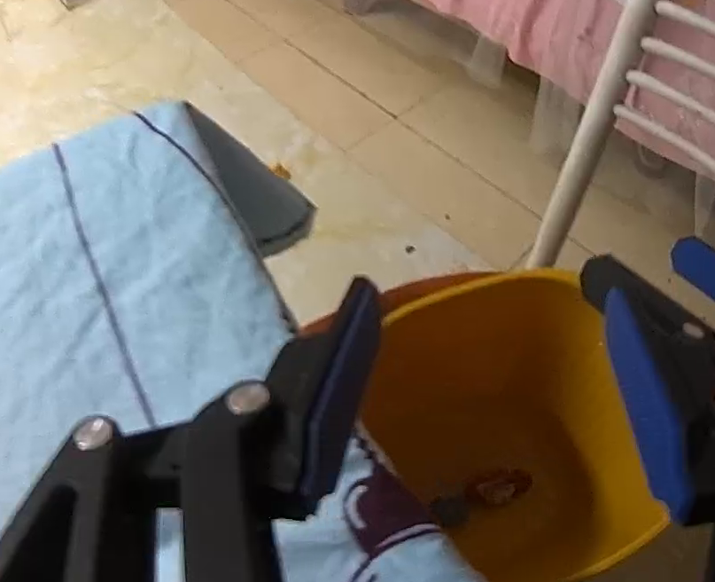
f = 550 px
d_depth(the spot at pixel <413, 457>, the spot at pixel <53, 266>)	24.0cm
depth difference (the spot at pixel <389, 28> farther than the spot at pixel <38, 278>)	134.7cm
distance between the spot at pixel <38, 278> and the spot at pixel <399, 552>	20.9cm
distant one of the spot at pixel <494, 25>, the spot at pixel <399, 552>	the spot at pixel <494, 25>
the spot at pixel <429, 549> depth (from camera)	19.1cm
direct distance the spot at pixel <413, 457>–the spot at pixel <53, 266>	35.2cm
